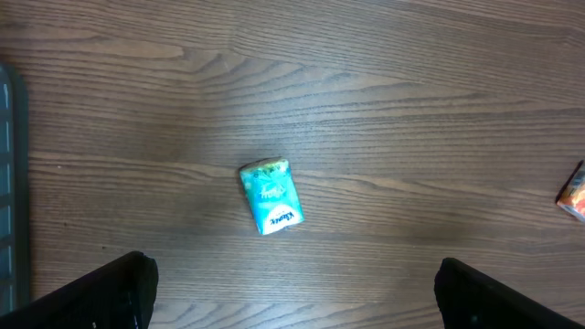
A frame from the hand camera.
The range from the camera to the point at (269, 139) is 0.336 m.
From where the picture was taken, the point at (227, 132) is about 0.327 m away.
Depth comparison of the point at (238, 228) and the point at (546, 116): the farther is the point at (546, 116).
